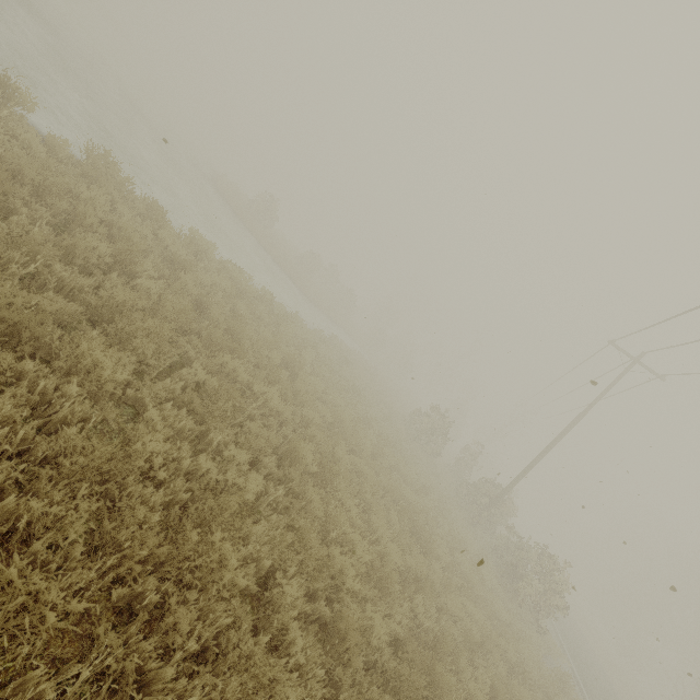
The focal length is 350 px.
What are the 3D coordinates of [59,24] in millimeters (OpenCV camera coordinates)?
(-14623, -16386, 17625)

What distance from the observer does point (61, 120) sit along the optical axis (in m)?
9.66

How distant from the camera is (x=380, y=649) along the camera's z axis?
17.0 feet

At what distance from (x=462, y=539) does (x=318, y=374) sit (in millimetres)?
7795

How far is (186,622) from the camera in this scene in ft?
9.40

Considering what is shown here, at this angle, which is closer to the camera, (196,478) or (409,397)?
(196,478)

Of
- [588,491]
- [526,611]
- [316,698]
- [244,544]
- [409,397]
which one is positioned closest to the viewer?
[316,698]

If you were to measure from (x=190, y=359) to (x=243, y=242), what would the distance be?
52.6ft

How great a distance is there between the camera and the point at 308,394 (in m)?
10.2

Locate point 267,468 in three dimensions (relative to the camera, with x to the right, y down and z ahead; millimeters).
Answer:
(-1376, 1977, 5832)

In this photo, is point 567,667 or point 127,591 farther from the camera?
point 567,667

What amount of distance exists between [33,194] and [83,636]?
642 cm

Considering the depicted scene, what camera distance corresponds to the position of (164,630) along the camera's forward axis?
9.61 ft

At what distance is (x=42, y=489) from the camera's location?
285cm

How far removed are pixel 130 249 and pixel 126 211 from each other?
97.1 inches

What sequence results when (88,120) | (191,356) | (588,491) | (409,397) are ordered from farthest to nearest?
(588,491) > (409,397) > (88,120) > (191,356)

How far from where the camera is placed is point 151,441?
3934 millimetres

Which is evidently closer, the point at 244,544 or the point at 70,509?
the point at 70,509
